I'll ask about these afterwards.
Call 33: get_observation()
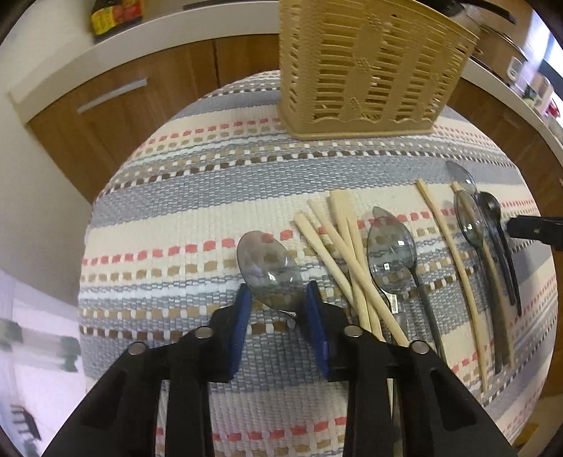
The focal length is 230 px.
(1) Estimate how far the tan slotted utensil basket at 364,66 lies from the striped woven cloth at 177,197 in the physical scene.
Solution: About 17.6 cm.
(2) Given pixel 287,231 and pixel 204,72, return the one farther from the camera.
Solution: pixel 204,72
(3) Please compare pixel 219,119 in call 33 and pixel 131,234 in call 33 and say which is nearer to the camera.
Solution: Pixel 131,234 in call 33 is nearer the lens.
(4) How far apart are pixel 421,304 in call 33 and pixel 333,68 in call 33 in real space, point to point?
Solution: About 17.7 cm, straight-line.
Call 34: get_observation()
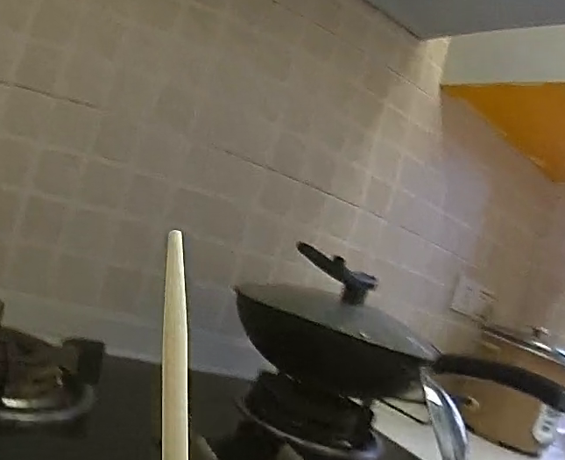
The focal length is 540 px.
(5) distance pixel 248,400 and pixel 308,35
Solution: Around 66.1 cm.
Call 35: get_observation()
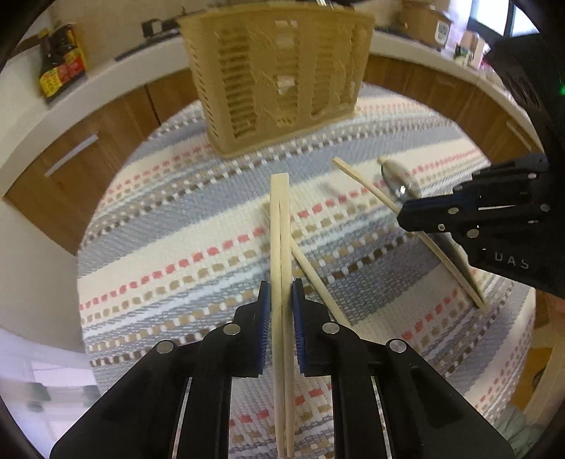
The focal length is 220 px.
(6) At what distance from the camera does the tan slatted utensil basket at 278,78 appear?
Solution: Its depth is about 15.1 cm.
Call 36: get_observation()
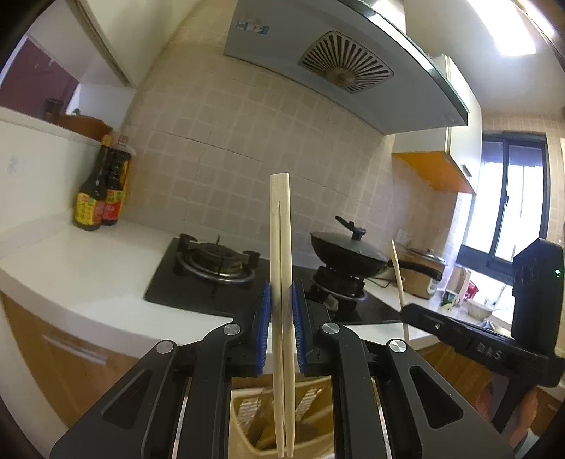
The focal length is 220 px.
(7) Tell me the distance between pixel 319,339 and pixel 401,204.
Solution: I get 127.7 cm.
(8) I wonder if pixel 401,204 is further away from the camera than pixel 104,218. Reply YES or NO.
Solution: YES
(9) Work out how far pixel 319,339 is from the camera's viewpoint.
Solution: The camera is 7.7 cm from pixel 319,339.
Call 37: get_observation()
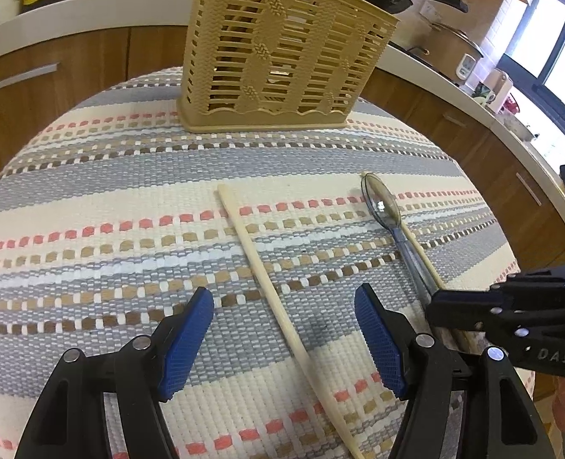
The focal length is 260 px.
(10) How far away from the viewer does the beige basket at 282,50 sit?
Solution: Somewhere near 16.6 cm.
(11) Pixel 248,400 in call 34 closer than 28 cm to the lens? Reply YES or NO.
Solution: NO
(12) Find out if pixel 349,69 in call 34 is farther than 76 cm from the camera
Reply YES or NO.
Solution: YES
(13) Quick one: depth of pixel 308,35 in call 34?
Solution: Roughly 96.6 cm.
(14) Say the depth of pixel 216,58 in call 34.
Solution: About 87.7 cm from the camera.
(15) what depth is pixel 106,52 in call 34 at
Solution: I'd say 78.0 cm.
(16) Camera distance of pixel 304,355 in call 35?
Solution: Close to 6.9 cm.
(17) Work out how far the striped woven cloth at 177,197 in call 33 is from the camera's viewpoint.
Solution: It's roughly 16.0 cm from the lens.
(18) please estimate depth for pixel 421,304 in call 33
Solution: I'd estimate 12.6 cm.
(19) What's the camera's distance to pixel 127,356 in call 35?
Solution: It's roughly 11.9 cm from the lens.
